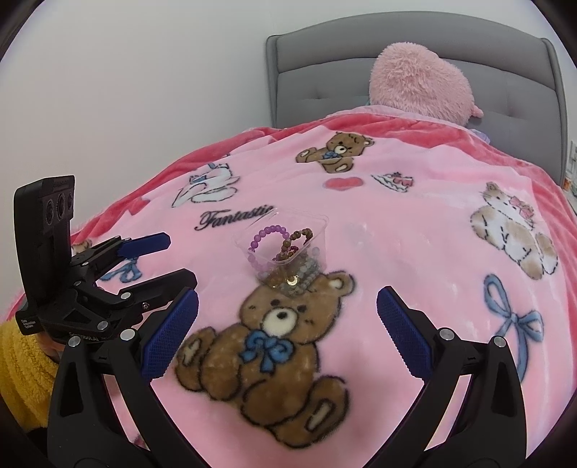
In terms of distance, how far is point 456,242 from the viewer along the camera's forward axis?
25.2cm

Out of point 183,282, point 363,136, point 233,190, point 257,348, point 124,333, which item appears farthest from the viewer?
point 363,136

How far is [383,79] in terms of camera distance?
583mm

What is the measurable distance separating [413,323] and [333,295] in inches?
7.23

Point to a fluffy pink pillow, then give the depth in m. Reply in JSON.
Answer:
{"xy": [418, 79], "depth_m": 0.519}

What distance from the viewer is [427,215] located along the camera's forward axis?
0.315 metres

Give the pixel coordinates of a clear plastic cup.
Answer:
(284, 252)

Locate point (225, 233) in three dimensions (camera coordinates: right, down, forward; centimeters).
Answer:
(-11.2, 1.1, 39.6)

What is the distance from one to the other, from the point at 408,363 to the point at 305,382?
0.458ft

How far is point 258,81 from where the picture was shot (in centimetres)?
106.1

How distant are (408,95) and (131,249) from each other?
2.733ft

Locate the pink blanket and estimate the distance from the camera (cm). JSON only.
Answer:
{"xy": [396, 223], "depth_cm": 32.2}

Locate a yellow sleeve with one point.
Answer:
(21, 367)

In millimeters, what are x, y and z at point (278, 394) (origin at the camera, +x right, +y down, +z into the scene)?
(-7, 156, 165)

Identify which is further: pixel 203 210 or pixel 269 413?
pixel 203 210

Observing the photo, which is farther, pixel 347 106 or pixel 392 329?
pixel 347 106

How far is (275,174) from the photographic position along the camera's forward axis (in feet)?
1.811

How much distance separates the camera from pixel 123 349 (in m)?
0.053

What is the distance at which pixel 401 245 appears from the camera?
283 millimetres

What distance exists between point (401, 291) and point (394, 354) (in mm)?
80

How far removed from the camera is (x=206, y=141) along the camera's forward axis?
3.220 ft
